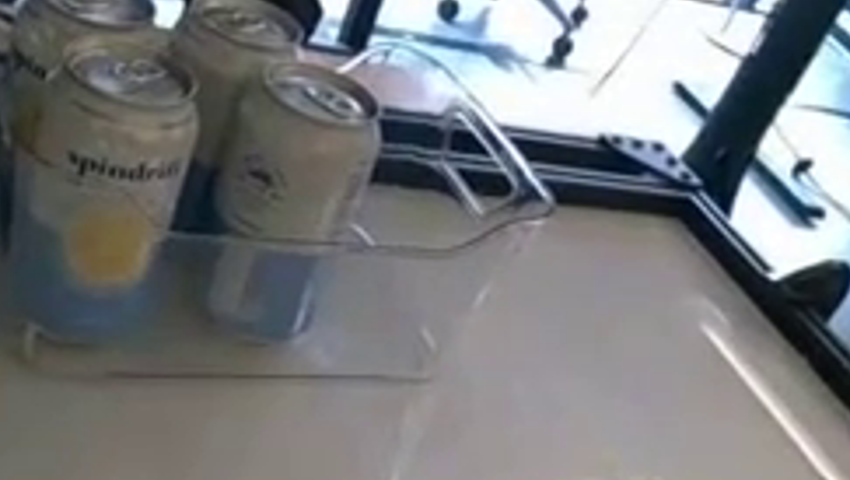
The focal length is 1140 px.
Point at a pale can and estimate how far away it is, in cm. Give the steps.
Pixel: (92, 194)
Opposite edges: (58, 334), (131, 42)
Size in pixels = sqrt((131 - 58)^2 + (334 - 42)^2) = 301 px
Physical size ≈ 12.6 cm
Distance from the camera = focal length * physical size / size in pixels = 1140 * 12.6 / 301 = 47.7 cm
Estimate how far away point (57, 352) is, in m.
0.500
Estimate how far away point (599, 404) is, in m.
0.615
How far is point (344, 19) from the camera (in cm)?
296.3
